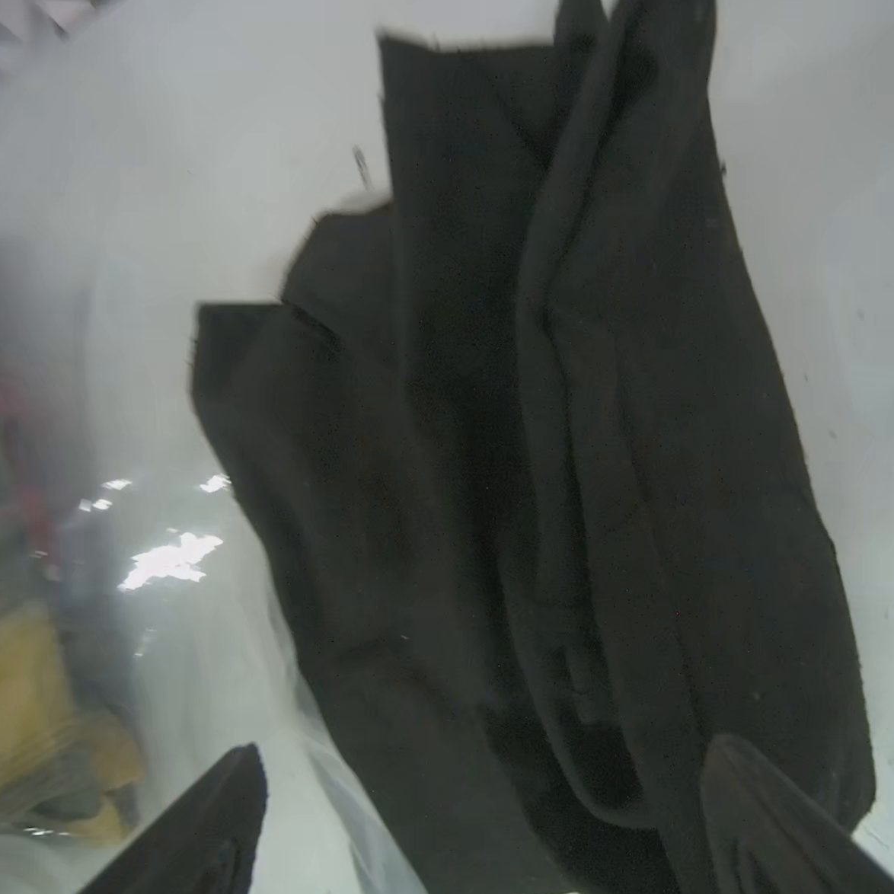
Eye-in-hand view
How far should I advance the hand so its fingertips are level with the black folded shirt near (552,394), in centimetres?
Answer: 8.1 centimetres
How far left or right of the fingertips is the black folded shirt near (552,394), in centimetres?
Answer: 3.6 centimetres right
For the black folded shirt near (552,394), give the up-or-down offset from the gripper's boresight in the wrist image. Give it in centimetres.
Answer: 3.6 centimetres up
